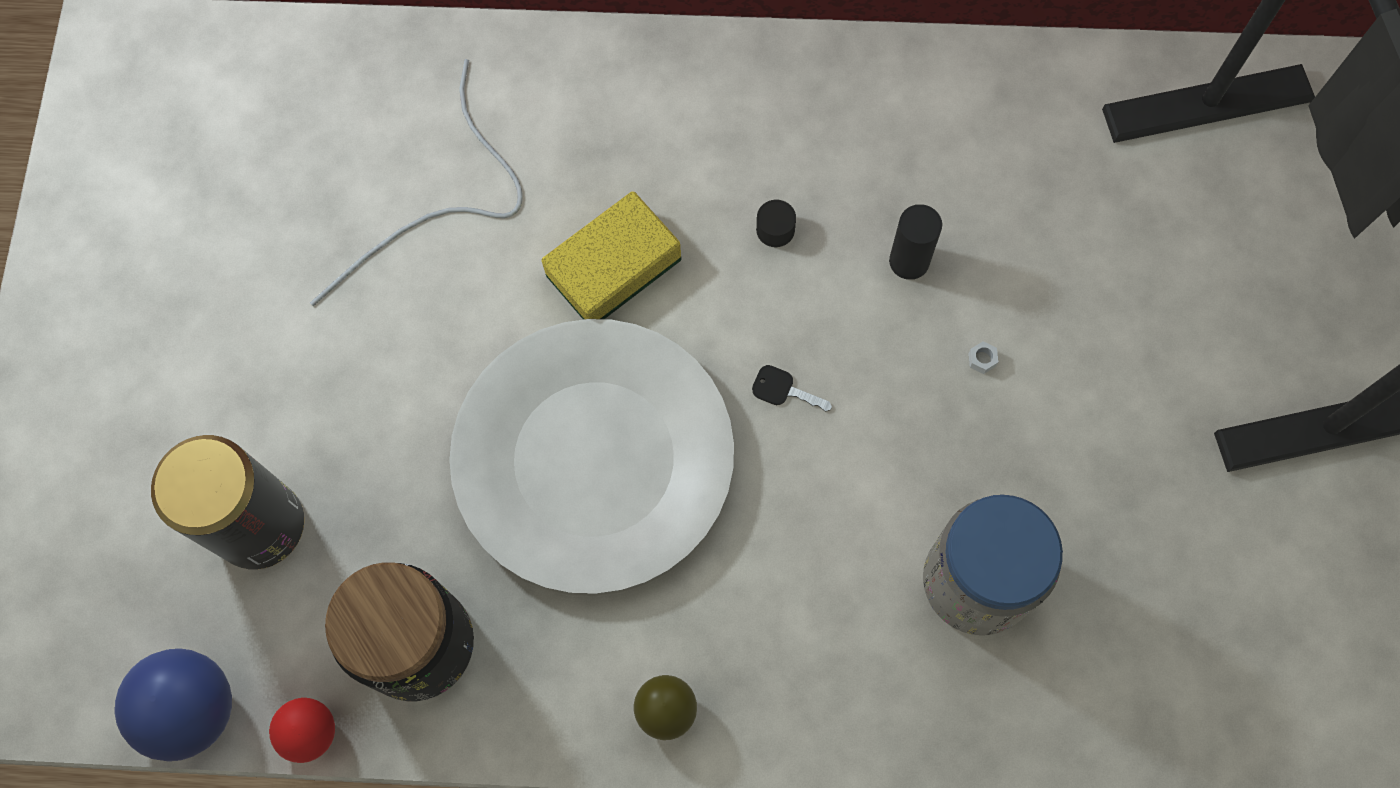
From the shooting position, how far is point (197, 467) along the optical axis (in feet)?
2.97

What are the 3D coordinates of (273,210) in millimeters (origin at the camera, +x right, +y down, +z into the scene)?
(-330, -142, 1097)

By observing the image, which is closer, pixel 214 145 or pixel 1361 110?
pixel 1361 110

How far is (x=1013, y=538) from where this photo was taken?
89.7 cm

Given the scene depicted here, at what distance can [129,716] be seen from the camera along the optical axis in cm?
91.2

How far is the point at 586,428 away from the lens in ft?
3.39

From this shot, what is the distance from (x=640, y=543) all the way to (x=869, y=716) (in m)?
0.20

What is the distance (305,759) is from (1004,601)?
469mm

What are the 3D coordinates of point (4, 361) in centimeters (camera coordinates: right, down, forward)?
(-52.1, -2.4, 106.2)

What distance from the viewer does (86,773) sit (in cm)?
175.4

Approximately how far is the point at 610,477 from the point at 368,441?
181mm

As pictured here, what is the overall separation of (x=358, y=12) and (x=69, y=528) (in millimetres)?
462

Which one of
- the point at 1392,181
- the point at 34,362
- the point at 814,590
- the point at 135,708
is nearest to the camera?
the point at 1392,181

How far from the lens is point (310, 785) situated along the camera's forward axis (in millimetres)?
1744

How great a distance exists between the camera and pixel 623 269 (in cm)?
104.1

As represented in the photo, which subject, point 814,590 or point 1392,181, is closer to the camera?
point 1392,181

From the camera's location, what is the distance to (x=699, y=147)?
3.629 ft
